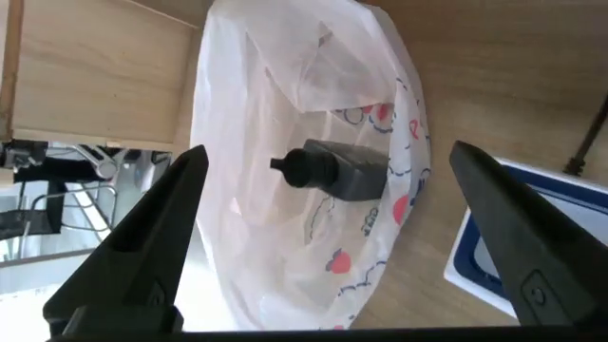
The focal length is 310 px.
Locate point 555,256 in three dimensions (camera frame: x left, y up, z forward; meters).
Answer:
(-0.060, -0.021, 0.073)

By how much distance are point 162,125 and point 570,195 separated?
64.5cm

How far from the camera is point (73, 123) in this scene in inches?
21.03

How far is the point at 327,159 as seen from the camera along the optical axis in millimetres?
258

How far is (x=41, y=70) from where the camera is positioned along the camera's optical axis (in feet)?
1.57

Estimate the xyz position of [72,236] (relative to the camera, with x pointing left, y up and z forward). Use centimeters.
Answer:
(202.1, -57.8, 269.5)

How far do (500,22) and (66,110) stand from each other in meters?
0.62

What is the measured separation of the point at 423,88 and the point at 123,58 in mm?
507

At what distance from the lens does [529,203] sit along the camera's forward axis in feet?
0.29

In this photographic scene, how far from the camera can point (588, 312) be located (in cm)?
6.5

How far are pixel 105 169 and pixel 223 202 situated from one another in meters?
1.82

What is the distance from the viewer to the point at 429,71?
29.5 cm

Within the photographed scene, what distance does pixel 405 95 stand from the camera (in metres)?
0.26

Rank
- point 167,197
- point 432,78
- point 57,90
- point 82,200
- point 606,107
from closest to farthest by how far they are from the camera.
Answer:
point 167,197 < point 606,107 < point 432,78 < point 57,90 < point 82,200

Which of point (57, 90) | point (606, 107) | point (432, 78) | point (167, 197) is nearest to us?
point (167, 197)

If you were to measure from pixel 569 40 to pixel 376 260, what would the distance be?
21.7 cm

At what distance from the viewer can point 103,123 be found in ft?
1.85

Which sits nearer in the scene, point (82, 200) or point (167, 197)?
point (167, 197)

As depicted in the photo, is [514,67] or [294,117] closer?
[514,67]

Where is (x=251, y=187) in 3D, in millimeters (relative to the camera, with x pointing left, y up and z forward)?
(61, -20, 364)

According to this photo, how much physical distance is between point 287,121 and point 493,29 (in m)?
0.23

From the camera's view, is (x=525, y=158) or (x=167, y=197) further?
(x=525, y=158)

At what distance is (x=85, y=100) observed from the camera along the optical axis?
0.53 meters
